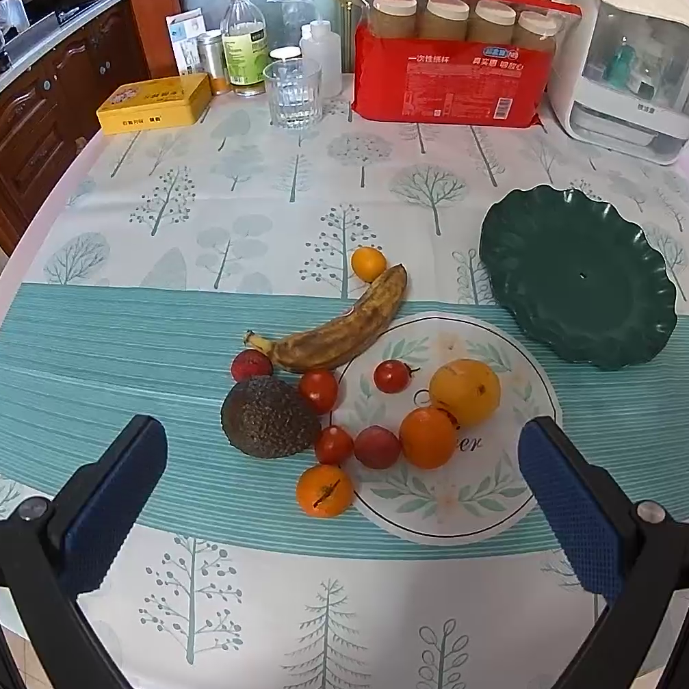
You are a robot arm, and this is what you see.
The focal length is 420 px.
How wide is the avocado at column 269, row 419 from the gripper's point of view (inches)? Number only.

2.7

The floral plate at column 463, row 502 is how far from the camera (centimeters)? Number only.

28.5

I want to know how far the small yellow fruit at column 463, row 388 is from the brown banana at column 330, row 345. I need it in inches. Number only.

4.3

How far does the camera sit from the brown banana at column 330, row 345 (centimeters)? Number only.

33.2

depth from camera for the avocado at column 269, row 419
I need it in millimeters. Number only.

275

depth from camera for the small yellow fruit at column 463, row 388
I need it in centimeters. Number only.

28.9

